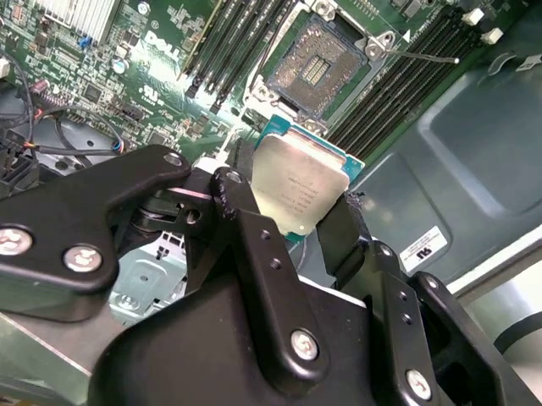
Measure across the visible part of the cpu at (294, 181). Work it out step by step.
True size ≈ 4.2 cm
Edges: (253, 155), (333, 205)
Size in pixels = √((333 − 253)² + (205 − 155)²) = 94 px
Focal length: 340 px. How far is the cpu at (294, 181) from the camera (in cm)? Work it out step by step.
Distance = focal length × true size / size in pixels = 340 × 4.2 / 94 = 15.2 cm
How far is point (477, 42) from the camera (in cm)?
22.8
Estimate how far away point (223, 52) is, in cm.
23.9
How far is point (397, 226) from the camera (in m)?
0.23
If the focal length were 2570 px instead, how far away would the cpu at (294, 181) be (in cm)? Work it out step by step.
Distance = focal length × true size / size in pixels = 2570 × 4.2 / 94 = 114.8 cm
